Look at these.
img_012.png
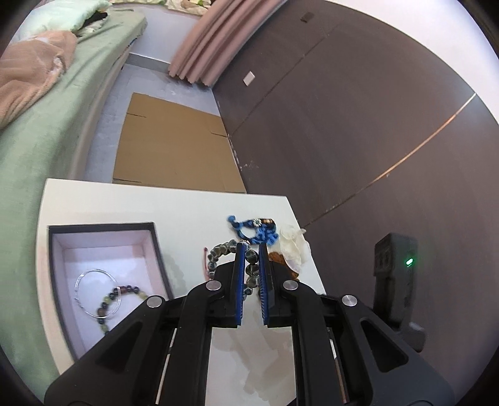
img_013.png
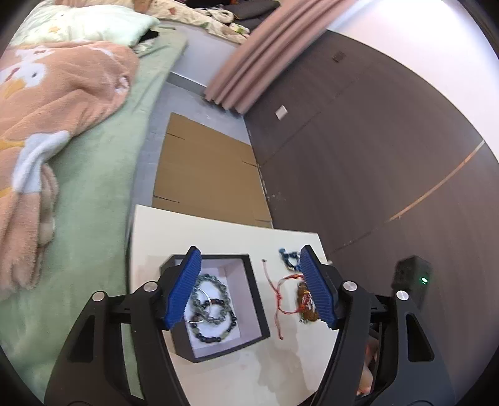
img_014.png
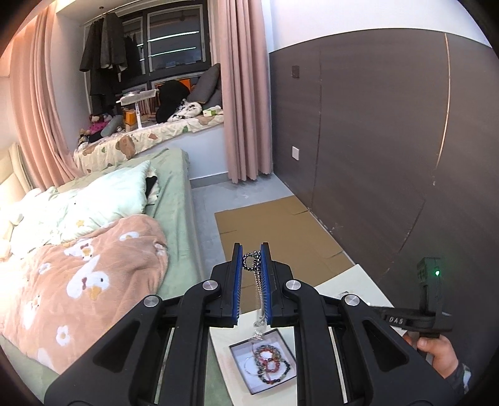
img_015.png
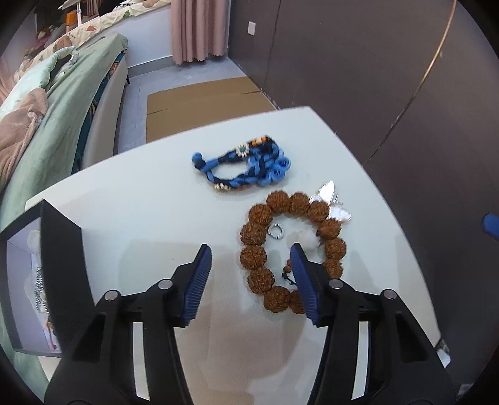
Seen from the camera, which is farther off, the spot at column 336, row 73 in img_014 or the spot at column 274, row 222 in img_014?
spot at column 274, row 222 in img_014
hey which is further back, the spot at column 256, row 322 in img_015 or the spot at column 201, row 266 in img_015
spot at column 256, row 322 in img_015
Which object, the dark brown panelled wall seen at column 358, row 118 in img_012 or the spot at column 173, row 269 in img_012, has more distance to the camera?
dark brown panelled wall seen at column 358, row 118 in img_012
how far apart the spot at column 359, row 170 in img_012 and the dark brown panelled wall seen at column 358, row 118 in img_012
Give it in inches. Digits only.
8.4
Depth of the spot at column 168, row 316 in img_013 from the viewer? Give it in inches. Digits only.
2.4
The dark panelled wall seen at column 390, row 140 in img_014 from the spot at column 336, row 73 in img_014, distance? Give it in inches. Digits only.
18.1
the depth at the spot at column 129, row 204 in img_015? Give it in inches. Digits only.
6.0
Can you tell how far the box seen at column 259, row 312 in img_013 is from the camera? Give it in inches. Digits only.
8.4
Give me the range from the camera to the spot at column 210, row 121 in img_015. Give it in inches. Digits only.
33.8
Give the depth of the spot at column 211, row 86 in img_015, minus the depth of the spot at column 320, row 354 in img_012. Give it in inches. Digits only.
38.8
